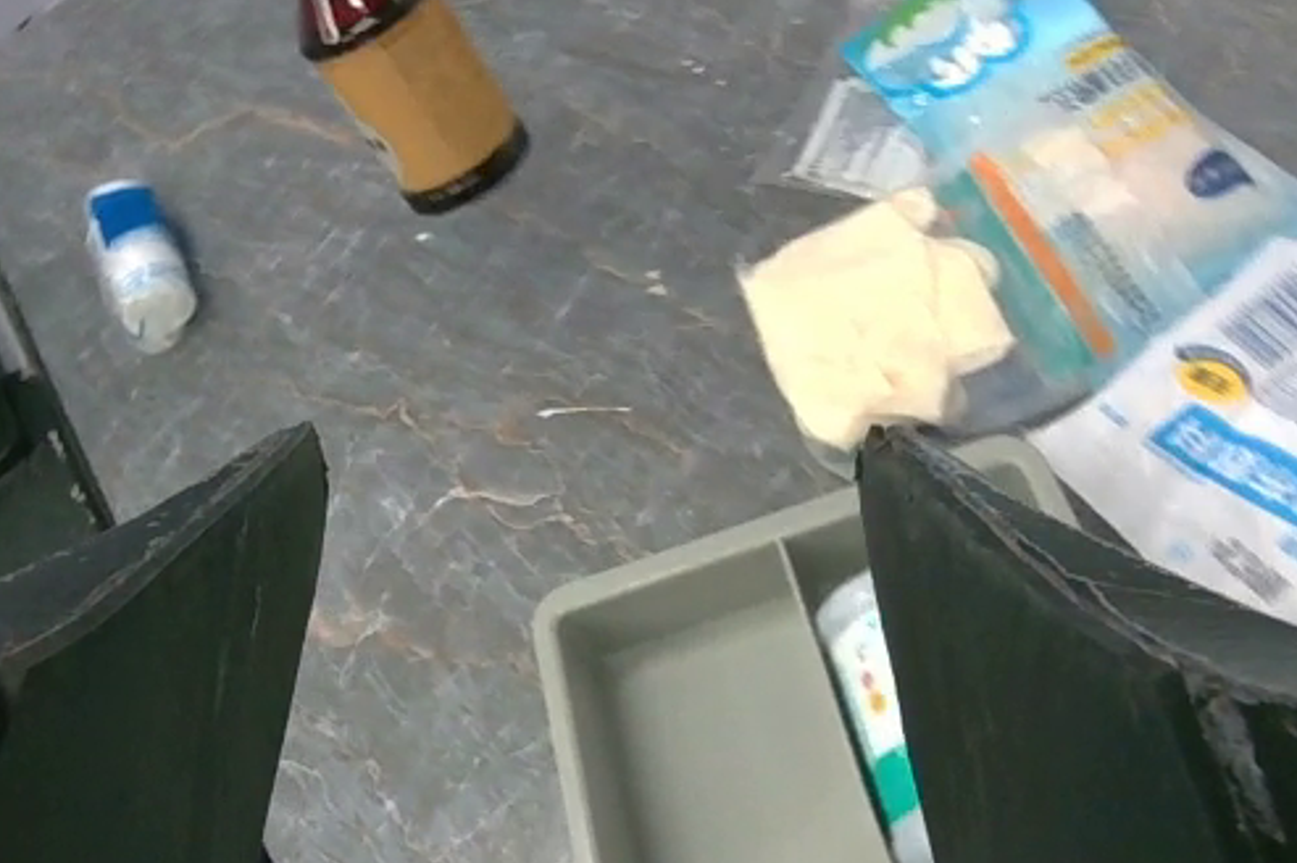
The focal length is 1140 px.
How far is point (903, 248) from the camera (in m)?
0.370
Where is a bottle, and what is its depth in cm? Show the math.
Location: (388, 46)
Edge pixels: (338, 93), (455, 18)
Size in pixels = sqrt((455 - 338)^2 + (93 - 18)^2) = 139 px
Physical size: about 4.1 cm
Distance from the camera = focal length * physical size / size in pixels = 1140 * 4.1 / 139 = 33.6 cm
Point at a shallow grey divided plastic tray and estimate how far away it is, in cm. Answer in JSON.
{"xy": [727, 840], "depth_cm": 29.6}
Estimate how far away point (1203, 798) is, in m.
0.065
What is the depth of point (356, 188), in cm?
49.7
